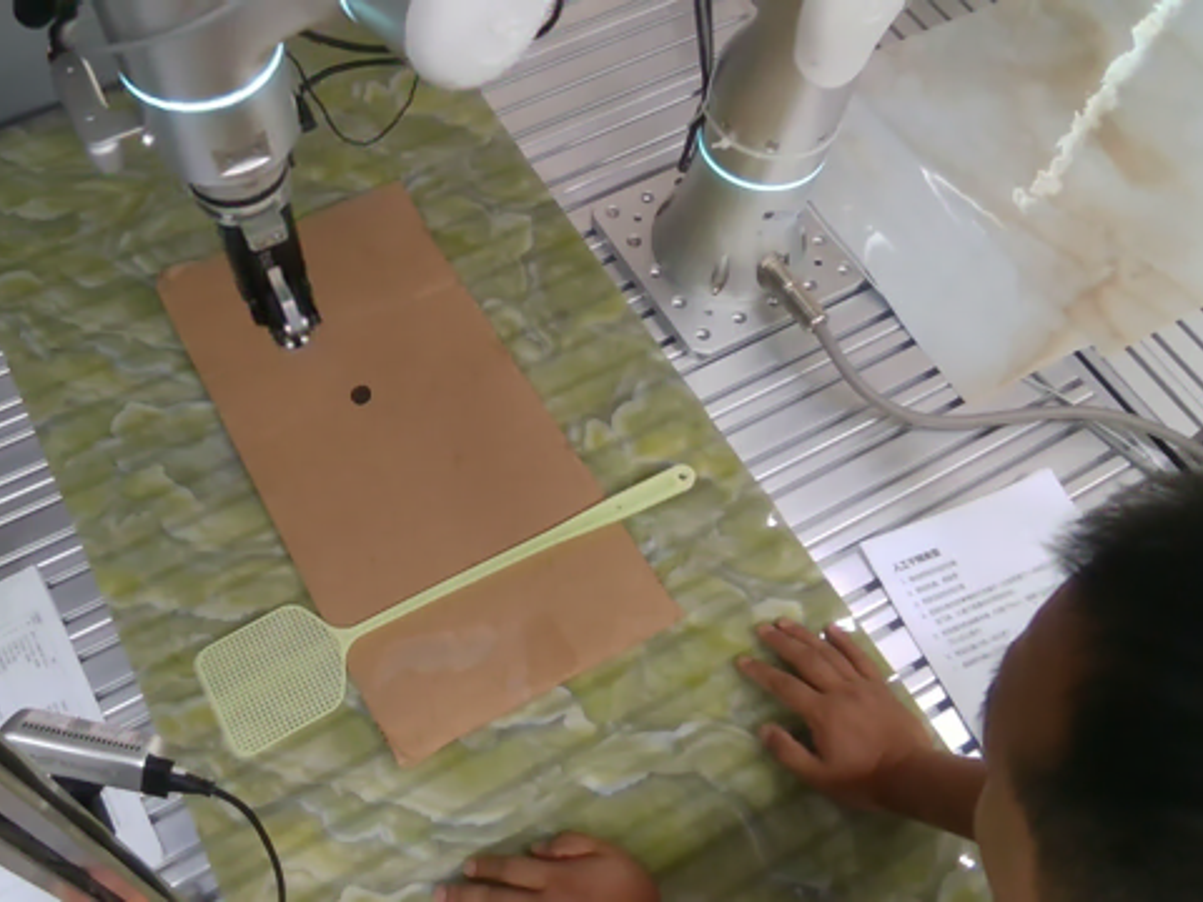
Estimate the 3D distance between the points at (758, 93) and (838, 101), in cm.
7.3
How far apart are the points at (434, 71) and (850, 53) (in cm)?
47.1
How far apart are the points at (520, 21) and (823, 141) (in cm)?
50.9
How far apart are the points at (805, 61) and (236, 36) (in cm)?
50.9
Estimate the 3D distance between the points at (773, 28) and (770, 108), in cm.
7.7
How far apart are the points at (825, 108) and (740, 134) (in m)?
0.077
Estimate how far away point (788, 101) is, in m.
0.992
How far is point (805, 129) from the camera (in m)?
1.021
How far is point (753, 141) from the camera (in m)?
1.043
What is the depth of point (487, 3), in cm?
60.8
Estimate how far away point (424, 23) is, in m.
0.609
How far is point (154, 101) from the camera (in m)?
0.692
